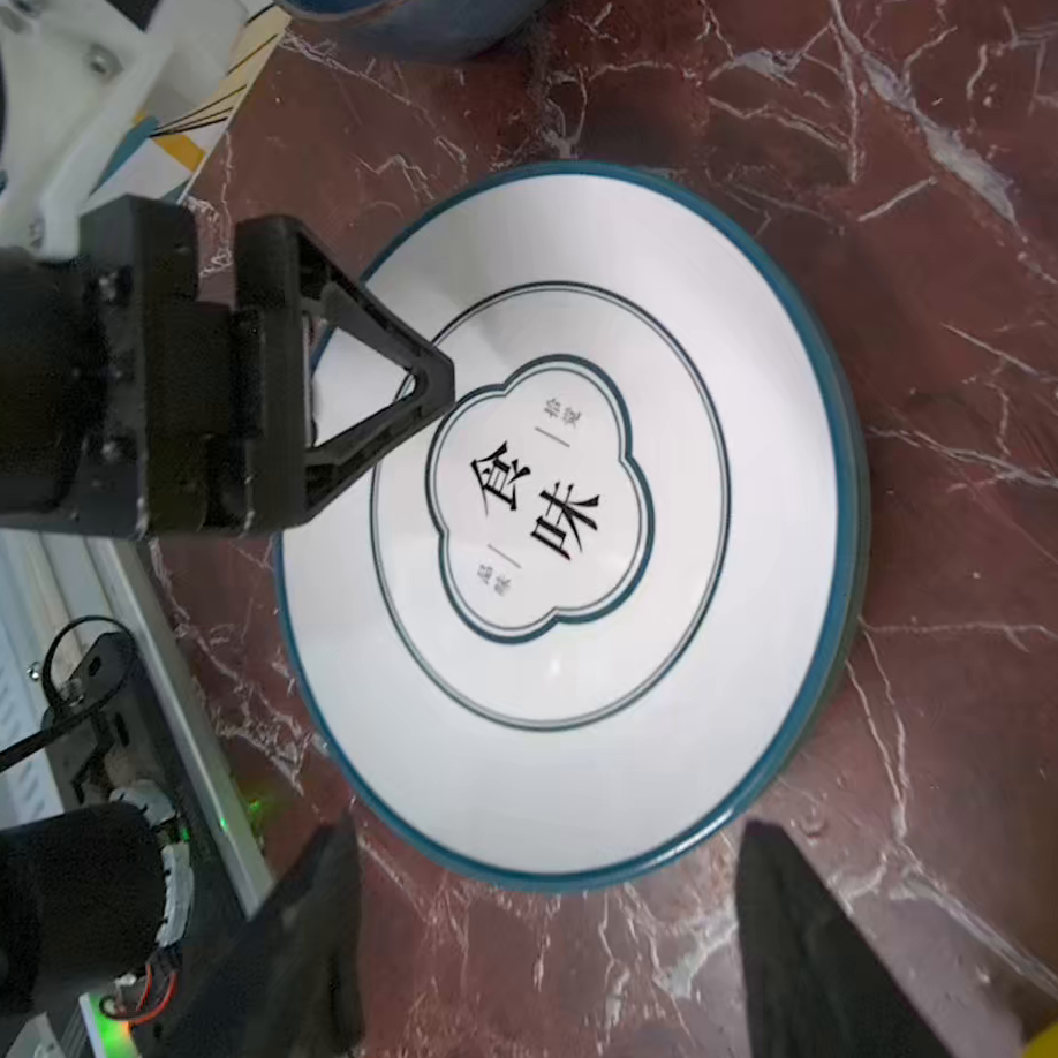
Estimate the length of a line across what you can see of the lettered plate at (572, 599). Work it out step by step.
Real size: about 19.0 cm
Edges: (473, 874), (693, 196)
Size in pixels = sqrt((693 - 473)^2 + (874 - 196)^2) = 713 px
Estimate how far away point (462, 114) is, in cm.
31.5
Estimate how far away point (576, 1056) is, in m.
0.24
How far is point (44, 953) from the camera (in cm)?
25.8
